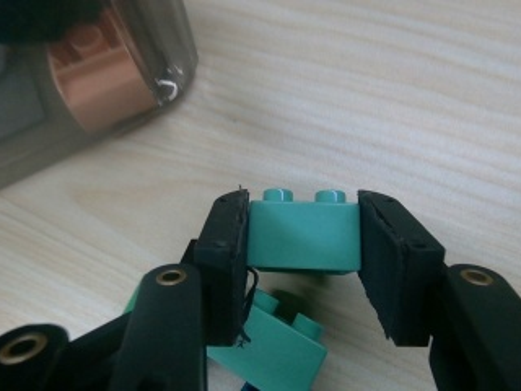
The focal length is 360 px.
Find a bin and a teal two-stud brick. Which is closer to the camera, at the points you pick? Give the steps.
Bin: at (26, 98), depth ≈ 16.8 cm
Teal two-stud brick: at (302, 235), depth ≈ 9.4 cm
Compare the depths: 9.4 < 16.8
Closer: teal two-stud brick
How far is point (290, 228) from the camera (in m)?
0.095
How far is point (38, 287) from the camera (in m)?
0.143
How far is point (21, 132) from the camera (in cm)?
16.3
